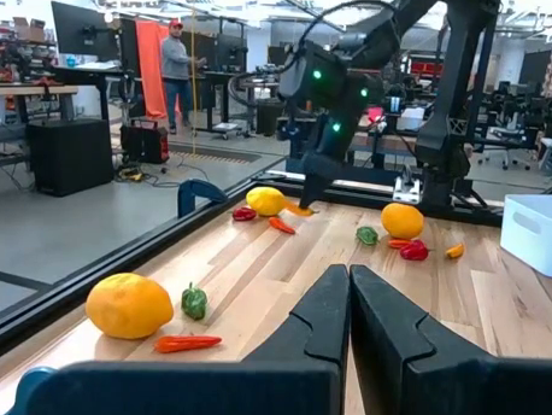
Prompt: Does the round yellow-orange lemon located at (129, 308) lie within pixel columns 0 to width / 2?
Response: Yes.

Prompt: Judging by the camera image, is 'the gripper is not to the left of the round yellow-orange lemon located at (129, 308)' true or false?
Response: True.

